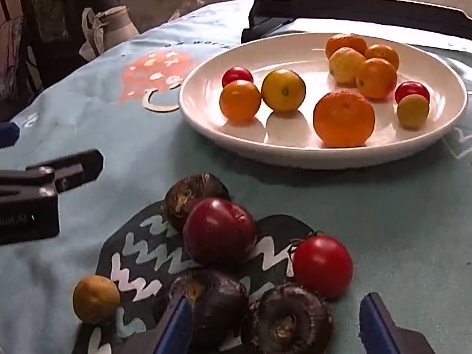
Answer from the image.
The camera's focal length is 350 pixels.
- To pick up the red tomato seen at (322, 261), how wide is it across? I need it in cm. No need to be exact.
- roughly 3cm
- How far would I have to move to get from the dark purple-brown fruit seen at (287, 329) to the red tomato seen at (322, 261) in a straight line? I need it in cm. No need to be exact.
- roughly 4cm
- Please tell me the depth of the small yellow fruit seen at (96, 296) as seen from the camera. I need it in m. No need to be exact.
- roughly 0.17m
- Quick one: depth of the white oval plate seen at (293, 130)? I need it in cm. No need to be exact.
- roughly 27cm
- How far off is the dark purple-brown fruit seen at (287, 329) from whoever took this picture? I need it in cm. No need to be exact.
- roughly 15cm
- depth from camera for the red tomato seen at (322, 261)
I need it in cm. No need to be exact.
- roughly 16cm
